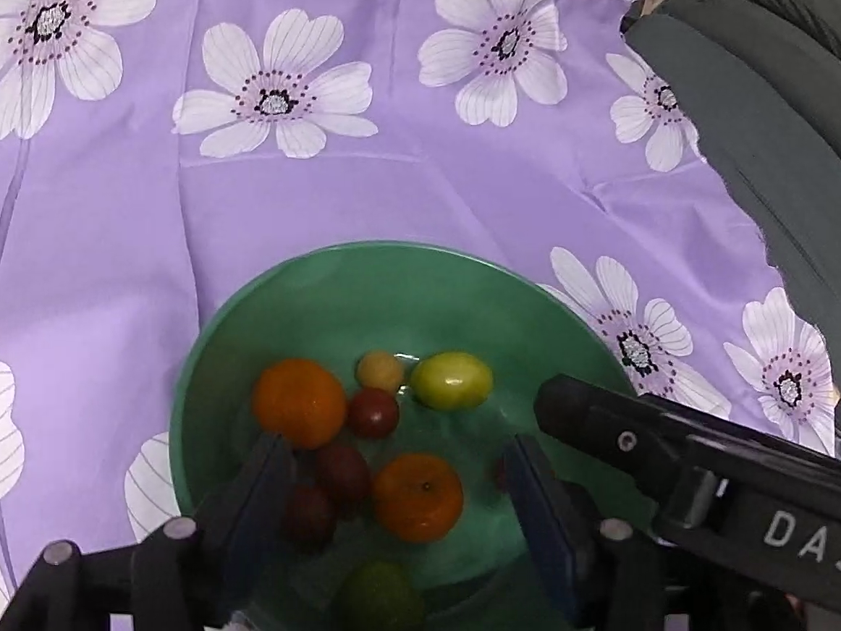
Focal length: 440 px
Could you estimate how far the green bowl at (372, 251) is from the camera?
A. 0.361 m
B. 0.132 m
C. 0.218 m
C.
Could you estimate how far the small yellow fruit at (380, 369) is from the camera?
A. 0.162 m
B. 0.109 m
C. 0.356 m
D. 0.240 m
D.
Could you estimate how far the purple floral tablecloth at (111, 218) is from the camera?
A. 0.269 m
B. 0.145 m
A.
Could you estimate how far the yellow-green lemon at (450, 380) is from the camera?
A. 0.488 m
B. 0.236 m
B.
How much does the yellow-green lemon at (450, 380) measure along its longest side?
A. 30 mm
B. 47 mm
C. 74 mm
B.
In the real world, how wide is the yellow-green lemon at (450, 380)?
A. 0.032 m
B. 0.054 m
A.
